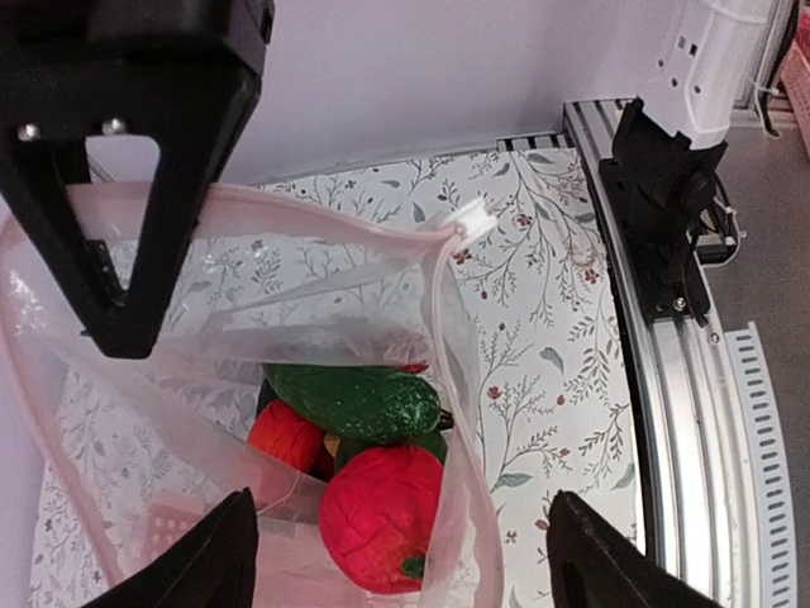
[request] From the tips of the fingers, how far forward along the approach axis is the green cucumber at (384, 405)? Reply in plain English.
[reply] 0.079 metres more.
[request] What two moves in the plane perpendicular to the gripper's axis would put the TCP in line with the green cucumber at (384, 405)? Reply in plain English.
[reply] It's 0.008 metres left and 0.030 metres down.
